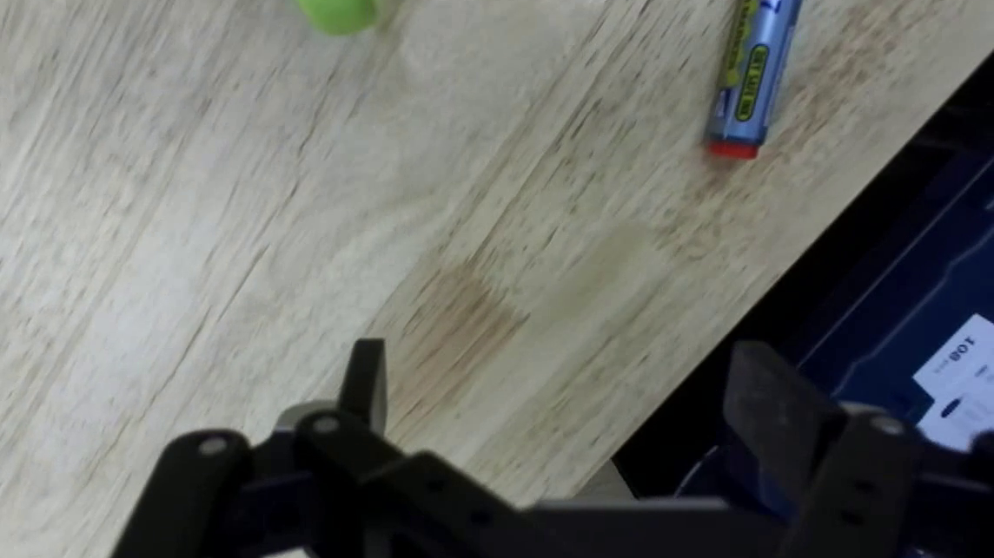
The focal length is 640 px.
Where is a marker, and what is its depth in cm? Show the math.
Position in the image: (755, 60)
Edges: (724, 54), (783, 69)
Apparent size = √((783 − 724)² + (69 − 54)²) = 61 px
True size ≈ 2.0 cm
Depth = focal length × true size ÷ apparent size = 640 × 2.0 ÷ 61 = 21.0 cm
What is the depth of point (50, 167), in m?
0.243
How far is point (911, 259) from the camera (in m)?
0.505
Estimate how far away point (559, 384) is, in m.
0.272
